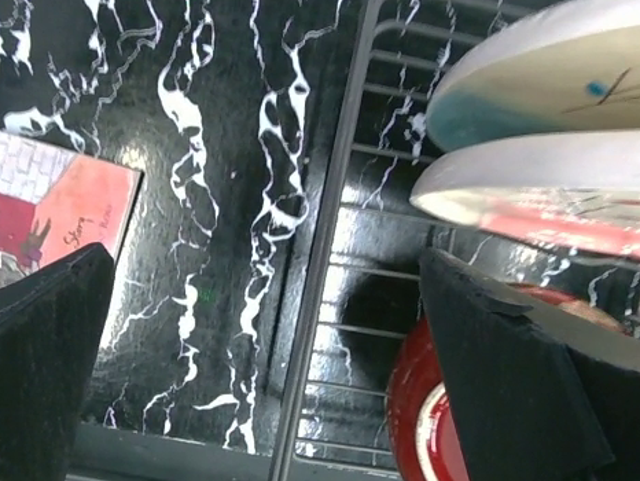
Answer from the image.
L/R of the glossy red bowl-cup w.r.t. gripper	Right
